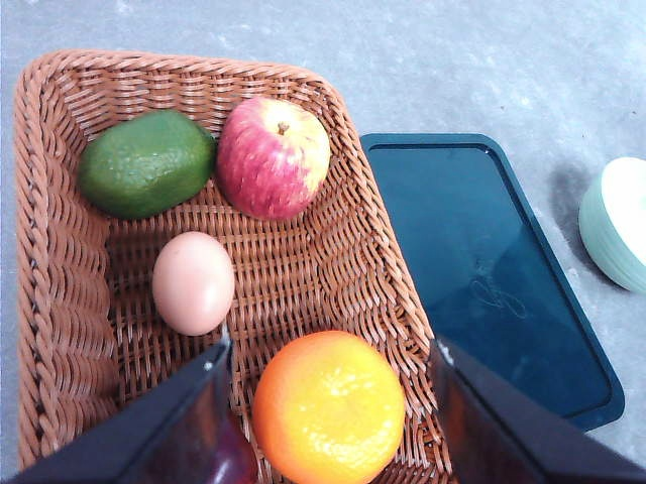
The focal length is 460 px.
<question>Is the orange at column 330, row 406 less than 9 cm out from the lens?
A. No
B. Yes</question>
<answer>A. No</answer>
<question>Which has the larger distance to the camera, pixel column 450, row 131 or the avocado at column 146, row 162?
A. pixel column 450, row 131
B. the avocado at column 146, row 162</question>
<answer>A. pixel column 450, row 131</answer>
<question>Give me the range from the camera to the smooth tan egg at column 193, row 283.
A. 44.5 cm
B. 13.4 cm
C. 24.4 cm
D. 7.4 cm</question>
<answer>C. 24.4 cm</answer>
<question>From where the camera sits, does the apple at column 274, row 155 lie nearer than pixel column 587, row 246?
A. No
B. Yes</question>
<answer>B. Yes</answer>
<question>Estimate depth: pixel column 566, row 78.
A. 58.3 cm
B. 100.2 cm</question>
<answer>A. 58.3 cm</answer>
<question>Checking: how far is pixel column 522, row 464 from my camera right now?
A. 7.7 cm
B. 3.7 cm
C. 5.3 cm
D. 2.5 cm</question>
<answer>A. 7.7 cm</answer>
